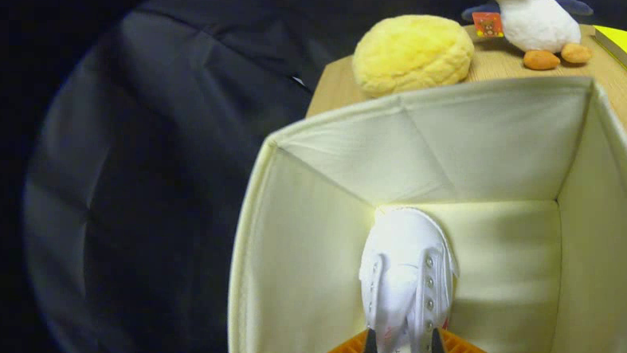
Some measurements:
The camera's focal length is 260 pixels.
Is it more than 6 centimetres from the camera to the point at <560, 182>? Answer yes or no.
yes

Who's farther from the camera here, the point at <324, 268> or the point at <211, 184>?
the point at <211, 184>

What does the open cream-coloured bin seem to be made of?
It seems to be made of fabric.

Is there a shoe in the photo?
Yes, there is a white shoe inside the open bin.

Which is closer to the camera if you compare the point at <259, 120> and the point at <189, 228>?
the point at <189, 228>

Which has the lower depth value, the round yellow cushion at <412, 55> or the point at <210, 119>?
the round yellow cushion at <412, 55>

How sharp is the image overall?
Slightly soft and grainy

